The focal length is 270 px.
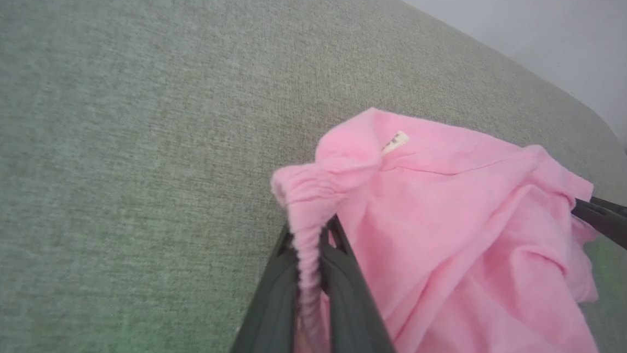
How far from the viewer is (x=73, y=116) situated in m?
0.106

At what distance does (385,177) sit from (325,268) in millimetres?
80

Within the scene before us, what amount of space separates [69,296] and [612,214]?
29.5 centimetres

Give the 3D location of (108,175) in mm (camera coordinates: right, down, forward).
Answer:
(-77, 0, 102)

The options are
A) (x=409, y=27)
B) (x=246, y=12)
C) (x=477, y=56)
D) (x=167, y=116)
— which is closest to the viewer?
(x=167, y=116)

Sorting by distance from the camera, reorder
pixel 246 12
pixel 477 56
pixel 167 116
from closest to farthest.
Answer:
1. pixel 167 116
2. pixel 246 12
3. pixel 477 56

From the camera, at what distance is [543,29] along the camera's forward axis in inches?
17.74

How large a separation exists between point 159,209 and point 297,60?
0.113 m

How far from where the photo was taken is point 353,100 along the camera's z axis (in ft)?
0.545

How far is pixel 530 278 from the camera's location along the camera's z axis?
5.14 inches

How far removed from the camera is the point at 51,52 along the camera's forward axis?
113mm

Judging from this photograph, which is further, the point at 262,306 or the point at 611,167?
the point at 611,167

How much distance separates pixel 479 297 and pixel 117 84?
190mm

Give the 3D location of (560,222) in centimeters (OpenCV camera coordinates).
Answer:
(16.7, 3.1, 17.3)

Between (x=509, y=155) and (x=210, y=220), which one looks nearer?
(x=210, y=220)

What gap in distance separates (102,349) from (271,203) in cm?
7.4

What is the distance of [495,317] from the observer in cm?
11.8

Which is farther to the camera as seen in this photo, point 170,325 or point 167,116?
point 167,116

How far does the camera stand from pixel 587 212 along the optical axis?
0.182 metres

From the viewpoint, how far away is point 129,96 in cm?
11.7

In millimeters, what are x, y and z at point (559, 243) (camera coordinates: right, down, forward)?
(140, 38, 145)

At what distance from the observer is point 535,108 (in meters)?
0.279

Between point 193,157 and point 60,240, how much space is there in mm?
52
